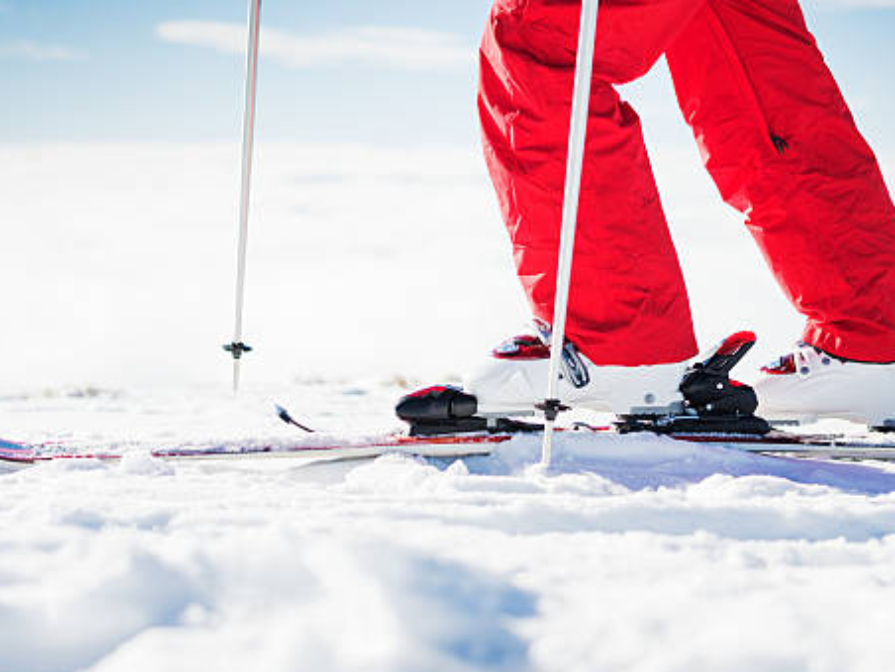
The real width of the black ski binding seen at 709,397 is roughly 0.11 metres.
The bigger of the two, the white ski boot seen at 577,381 or the black ski binding seen at 709,397, is the white ski boot.
The real-world distance between the black ski binding seen at 709,397 and the white ski boot seen at 577,381 is approximately 0.22 metres.
The estimated depth of the black ski binding seen at 709,397 from the camera is 1.56 metres.
